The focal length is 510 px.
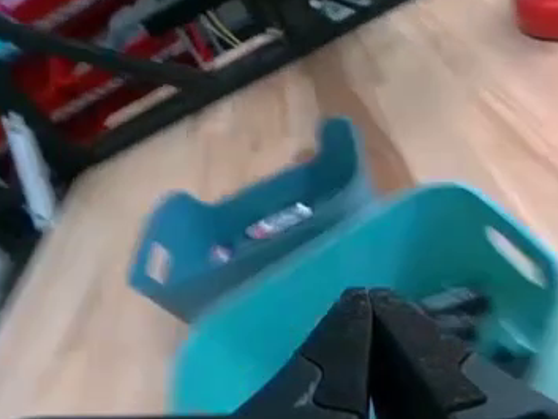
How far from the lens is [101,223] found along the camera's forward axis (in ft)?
1.815

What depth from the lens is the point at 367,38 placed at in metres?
0.575

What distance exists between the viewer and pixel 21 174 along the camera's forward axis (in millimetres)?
660

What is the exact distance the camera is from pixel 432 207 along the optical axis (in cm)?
22.6

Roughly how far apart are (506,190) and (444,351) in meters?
0.244

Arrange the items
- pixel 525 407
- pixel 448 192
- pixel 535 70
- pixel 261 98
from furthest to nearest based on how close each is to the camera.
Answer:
pixel 261 98
pixel 535 70
pixel 448 192
pixel 525 407

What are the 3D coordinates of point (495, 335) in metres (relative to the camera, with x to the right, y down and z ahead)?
(0.093, 0.054, 0.211)

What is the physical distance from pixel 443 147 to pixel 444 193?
142 mm

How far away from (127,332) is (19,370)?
107mm

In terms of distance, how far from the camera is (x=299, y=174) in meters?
0.348

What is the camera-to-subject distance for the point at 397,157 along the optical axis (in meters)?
0.371

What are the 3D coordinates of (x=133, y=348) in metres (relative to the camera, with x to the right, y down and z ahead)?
(-0.099, 0.096, 0.358)

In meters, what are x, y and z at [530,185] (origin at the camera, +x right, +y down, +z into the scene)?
(0.144, -0.014, 0.281)

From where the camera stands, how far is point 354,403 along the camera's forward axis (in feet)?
0.191

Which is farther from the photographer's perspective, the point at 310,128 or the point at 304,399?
the point at 310,128

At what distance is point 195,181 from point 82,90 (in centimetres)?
218.4

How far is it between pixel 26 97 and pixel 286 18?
1.112 ft

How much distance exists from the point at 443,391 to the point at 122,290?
0.398 meters

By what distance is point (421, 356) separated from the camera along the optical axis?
70mm

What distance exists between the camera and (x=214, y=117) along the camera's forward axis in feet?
2.057

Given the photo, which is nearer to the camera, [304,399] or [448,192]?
[304,399]

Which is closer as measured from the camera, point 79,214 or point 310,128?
point 310,128

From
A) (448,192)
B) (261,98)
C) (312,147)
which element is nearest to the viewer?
(448,192)
